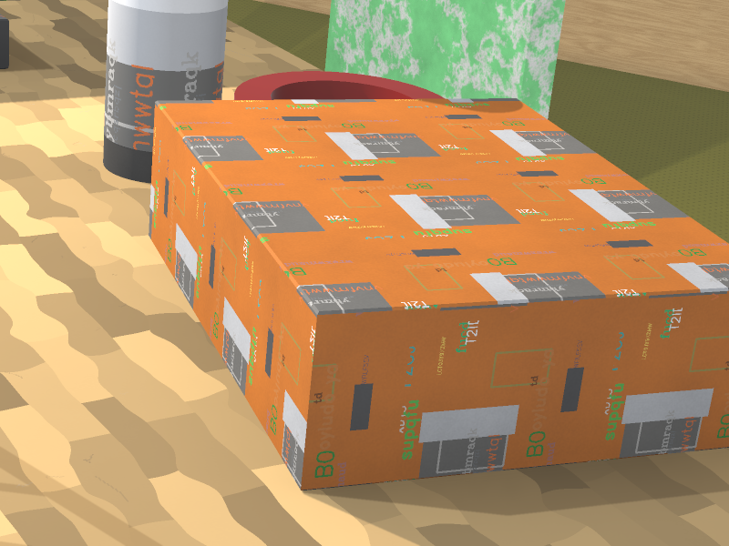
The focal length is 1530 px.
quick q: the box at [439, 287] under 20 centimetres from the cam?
no
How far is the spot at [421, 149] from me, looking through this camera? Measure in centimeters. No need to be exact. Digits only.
59
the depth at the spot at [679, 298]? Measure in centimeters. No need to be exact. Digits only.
48
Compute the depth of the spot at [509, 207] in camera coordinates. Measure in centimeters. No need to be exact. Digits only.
53
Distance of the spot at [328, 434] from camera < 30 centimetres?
no
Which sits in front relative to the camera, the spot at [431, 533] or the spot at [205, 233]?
spot at [431, 533]
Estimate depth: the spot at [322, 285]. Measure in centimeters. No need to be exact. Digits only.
45
